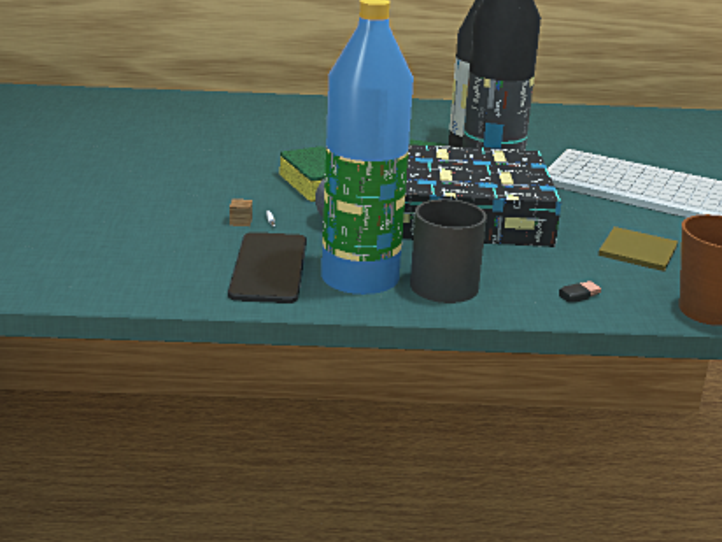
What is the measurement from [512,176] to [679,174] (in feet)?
0.986

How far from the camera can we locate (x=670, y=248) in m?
1.213

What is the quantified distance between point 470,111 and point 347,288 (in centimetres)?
38.5

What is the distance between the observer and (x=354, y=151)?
101.3cm

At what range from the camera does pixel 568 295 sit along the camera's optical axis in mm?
1089

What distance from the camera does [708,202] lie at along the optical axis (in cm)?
132.1

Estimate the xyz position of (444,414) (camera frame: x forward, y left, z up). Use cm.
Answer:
(198.4, -16.3, -27.9)

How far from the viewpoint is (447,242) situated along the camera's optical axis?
3.435 feet

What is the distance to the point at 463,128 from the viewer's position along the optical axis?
1432 millimetres

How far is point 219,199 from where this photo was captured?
51.01 inches

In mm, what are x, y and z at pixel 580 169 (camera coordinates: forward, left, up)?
(1407, -311, 144)

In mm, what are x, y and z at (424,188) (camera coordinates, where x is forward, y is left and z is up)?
(1203, -78, 100)

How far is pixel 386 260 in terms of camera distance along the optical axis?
3.539 feet

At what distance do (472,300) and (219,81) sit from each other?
0.798 metres

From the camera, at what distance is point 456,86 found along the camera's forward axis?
142.0cm
